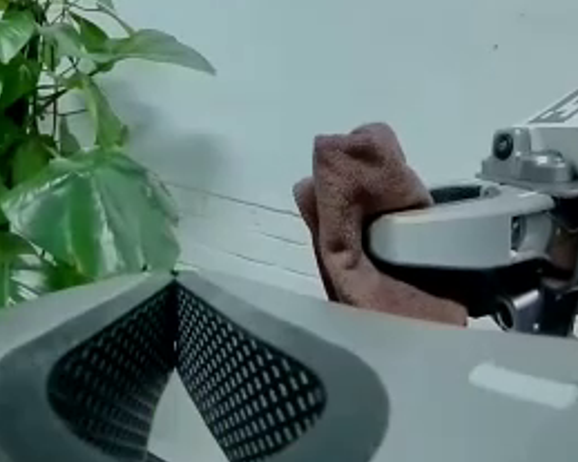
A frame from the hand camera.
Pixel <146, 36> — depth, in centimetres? 49.4 cm.
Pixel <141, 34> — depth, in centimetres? 49.3 cm.
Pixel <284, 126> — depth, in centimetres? 68.9 cm.
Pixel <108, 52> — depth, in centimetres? 43.4 cm.
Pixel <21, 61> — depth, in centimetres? 36.6 cm.
